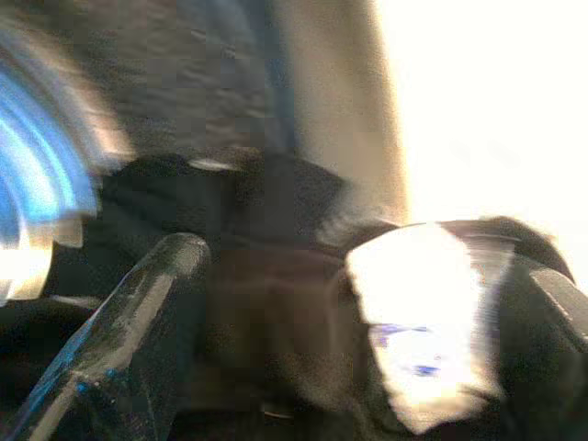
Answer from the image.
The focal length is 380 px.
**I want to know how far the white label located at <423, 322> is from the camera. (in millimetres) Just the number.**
89

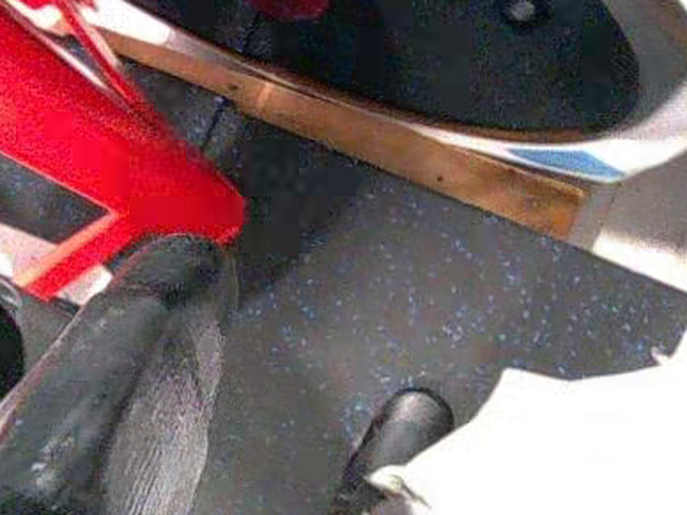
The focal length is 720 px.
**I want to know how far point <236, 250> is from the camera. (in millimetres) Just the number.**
671

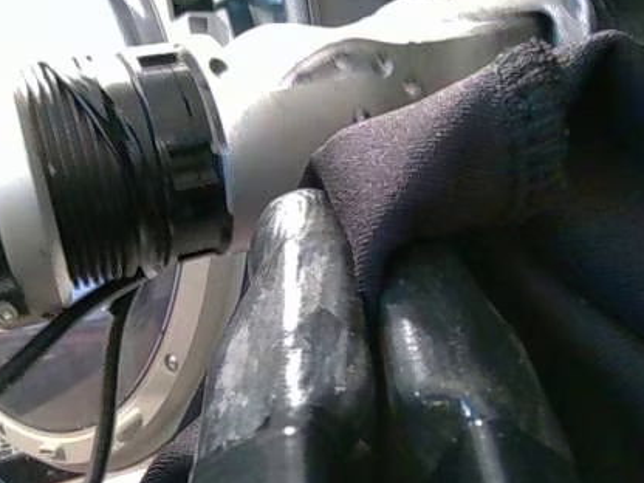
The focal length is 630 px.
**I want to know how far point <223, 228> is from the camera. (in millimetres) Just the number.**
154

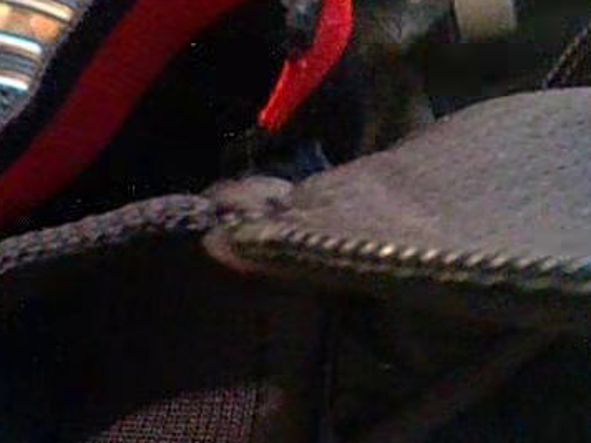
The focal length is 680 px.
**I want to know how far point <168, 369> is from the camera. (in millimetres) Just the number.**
84

